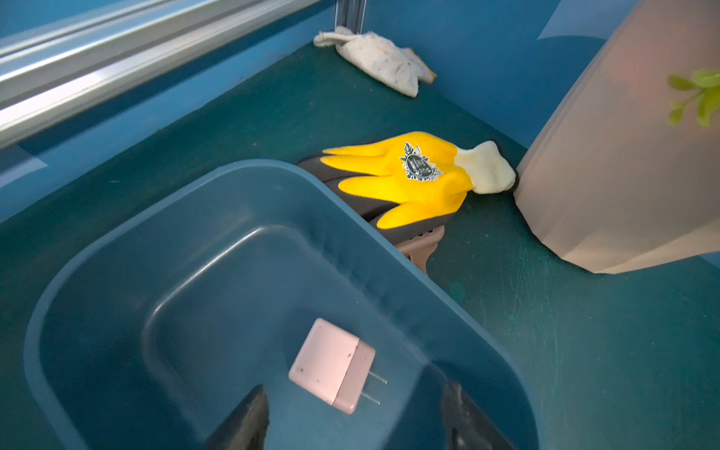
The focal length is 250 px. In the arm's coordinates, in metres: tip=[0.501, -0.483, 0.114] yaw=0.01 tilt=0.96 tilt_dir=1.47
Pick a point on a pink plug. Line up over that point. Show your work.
Pink plug: at (331, 366)
Spot straight below the gripper: (338, 382)
Gap right in the picture ≈ -0.004 m
Gap up in the picture ≈ 0.008 m
Picture right, in the arm's axes = (cos(yaw), sin(yaw)) = (cos(0.01), sin(0.01)) = (1.000, 0.010)
Picture up, in the arm's axes = (-sin(yaw), cos(yaw)) = (-0.010, 1.000)
Move = gap right * picture right + gap up * picture up = -0.004 * (1.000, 0.010) + 0.008 * (-0.010, 1.000) = (-0.004, 0.008) m
Goal = tip + move = (0.501, -0.483) + (-0.004, 0.008) = (0.497, -0.475) m
Distance to move = sqrt((-0.004)^2 + 0.008^2) = 0.009 m
Lined up already (within 0.02 m)? 0.009 < 0.02, so yes
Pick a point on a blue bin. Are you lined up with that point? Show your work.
Blue bin: at (116, 241)
Spot straight below the gripper: (338, 382)
Gap right in the picture ≈ -0.123 m
Gap up in the picture ≈ 0.062 m
Picture right, in the arm's axes = (cos(yaw), sin(yaw)) = (cos(0.01), sin(0.01)) = (1.000, 0.010)
Picture up, in the arm's axes = (-sin(yaw), cos(yaw)) = (-0.010, 1.000)
Move = gap right * picture right + gap up * picture up = -0.123 * (1.000, 0.010) + 0.062 * (-0.010, 1.000) = (-0.124, 0.061) m
Goal = tip + move = (0.501, -0.483) + (-0.124, 0.061) = (0.377, -0.422) m
Distance to move = sqrt((-0.124)^2 + 0.061^2) = 0.138 m
Lined up (within 0.02 m)? 0.138 >= 0.02, so no
